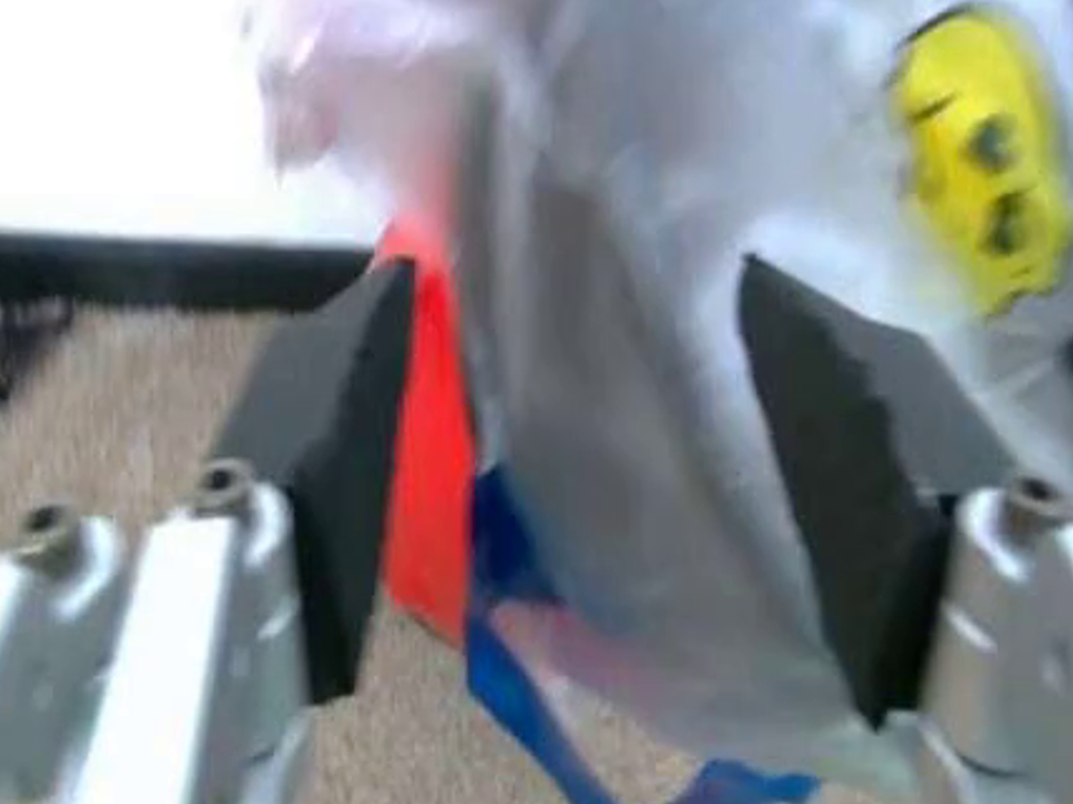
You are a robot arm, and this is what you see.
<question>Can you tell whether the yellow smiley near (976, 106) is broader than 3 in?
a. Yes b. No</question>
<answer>b</answer>
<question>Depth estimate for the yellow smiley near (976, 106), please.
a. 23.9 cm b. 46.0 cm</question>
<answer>a</answer>
